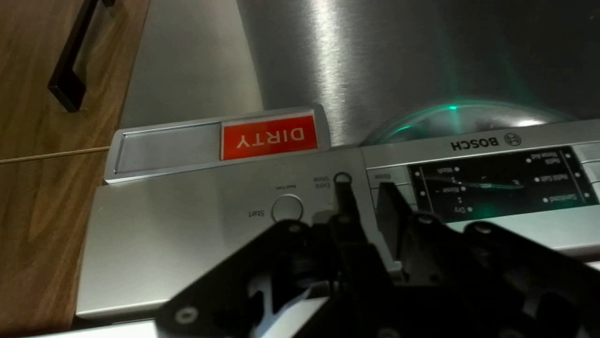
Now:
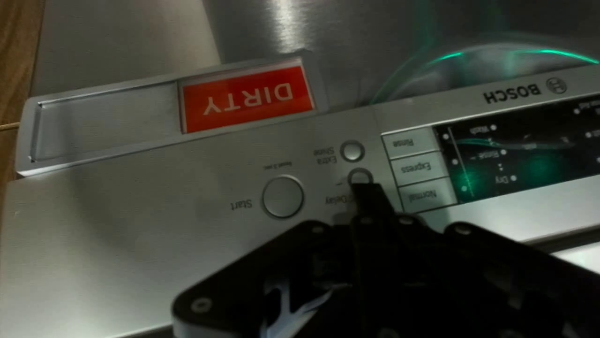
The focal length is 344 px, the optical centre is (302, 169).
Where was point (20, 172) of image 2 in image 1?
[107, 180]
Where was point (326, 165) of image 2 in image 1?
[322, 189]
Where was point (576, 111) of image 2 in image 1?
[528, 160]
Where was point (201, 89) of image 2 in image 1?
[237, 129]
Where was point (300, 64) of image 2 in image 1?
[312, 114]
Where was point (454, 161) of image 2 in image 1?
[422, 193]
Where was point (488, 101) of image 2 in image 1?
[454, 149]
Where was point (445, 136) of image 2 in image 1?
[417, 173]
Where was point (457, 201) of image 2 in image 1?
hidden
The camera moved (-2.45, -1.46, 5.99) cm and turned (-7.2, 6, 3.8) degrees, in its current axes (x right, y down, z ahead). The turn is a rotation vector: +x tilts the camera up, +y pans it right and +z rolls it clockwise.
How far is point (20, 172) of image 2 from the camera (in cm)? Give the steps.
Same point in image 1: (107, 180)
Lens distortion: small
Corrected for the turn = (107, 180) rotated by (7.2, -6, -3.8) degrees = (56, 151)
Disparity in x = 56 − 20 = 36 px
Pixels from centre = 56 − 302 = -246 px
Depth = (focal length × move right − pixels from centre × move ahead) ÷ disparity = (344 × (-2.45) − (-246) × 5.99) ÷ 36 = (-842.8 − (-1473.54)) ÷ 36 = 630.74 ÷ 36 = 17.5 cm
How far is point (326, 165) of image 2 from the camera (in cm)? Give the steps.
Same point in image 1: (322, 189)
Lens distortion: small
Corrected for the turn = (322, 189) rotated by (7.2, -6, -3.8) degrees = (286, 146)
Disparity in x = 286 − 326 = -40 px
Pixels from centre = 286 − 302 = -16 px
Depth = (focal length × move right − pixels from centre × move ahead) ÷ disparity = (344 × (-2.45) − (-16) × 5.99) ÷ (-40) = (-842.8 − (-95.84)) ÷ (-40) = -746.96 ÷ (-40) = 18.7 cm
